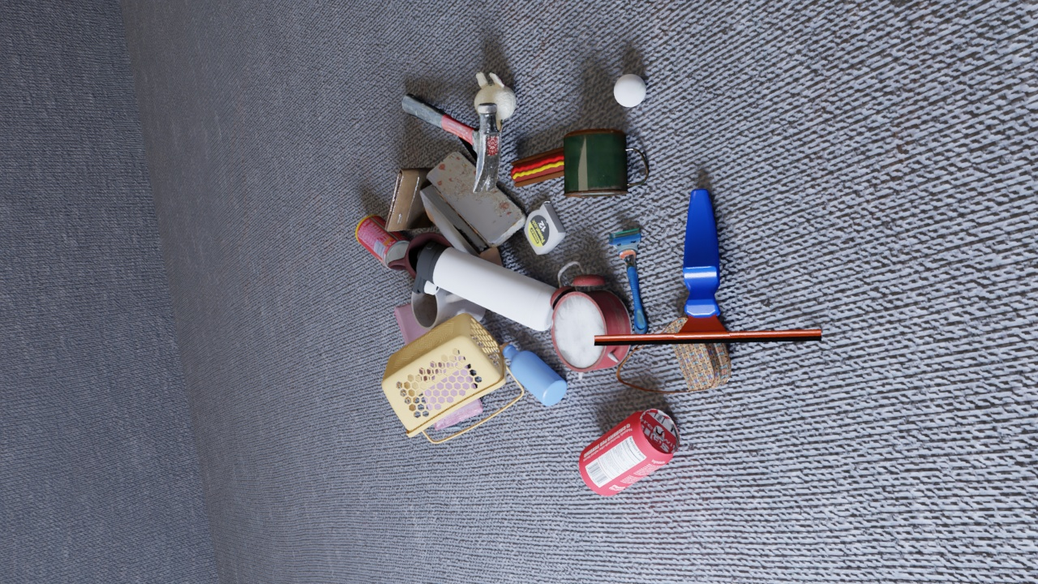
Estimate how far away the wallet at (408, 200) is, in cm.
129.9
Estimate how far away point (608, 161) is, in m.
0.926
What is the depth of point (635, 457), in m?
0.947
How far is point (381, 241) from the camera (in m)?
1.390
